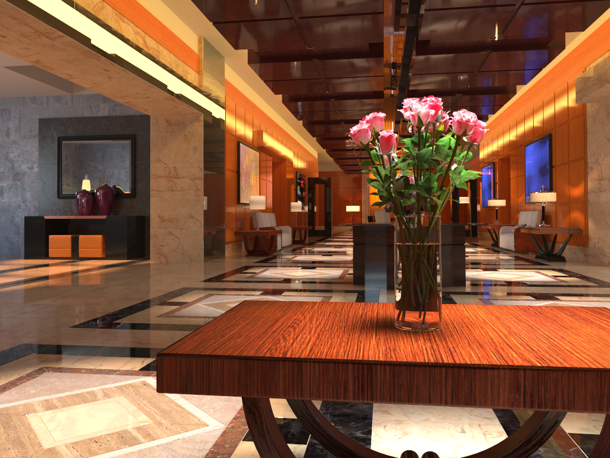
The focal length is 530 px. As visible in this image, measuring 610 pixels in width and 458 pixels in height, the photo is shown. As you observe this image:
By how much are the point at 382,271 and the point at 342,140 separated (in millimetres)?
11248

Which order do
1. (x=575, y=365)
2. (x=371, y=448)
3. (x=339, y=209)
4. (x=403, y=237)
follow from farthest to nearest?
(x=339, y=209)
(x=371, y=448)
(x=403, y=237)
(x=575, y=365)

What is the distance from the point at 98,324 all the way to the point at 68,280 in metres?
3.26

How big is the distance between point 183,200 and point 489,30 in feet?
19.4

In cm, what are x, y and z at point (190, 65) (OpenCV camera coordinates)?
(-203, -252, 933)

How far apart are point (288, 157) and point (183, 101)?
361 inches

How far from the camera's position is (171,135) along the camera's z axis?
9.85m

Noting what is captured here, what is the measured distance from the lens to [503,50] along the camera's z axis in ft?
25.9

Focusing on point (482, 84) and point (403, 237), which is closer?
point (403, 237)

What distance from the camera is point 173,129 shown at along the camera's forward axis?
985 cm

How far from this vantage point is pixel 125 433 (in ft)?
6.59

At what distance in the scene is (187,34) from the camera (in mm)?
9261

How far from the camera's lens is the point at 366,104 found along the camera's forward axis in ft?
37.8

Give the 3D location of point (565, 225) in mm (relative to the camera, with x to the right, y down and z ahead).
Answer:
(5172, 354, 10475)

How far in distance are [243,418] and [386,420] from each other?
583mm

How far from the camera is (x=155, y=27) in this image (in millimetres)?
7919

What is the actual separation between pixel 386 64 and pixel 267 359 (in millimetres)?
11243

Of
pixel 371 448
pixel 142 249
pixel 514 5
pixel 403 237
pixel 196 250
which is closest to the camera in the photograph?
pixel 403 237

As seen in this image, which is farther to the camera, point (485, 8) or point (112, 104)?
point (112, 104)

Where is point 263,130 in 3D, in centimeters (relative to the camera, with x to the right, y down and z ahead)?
(-117, -219, 1490)

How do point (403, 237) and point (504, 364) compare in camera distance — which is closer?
point (504, 364)

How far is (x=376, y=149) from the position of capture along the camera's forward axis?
142 cm

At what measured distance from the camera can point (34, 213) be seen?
1142 cm
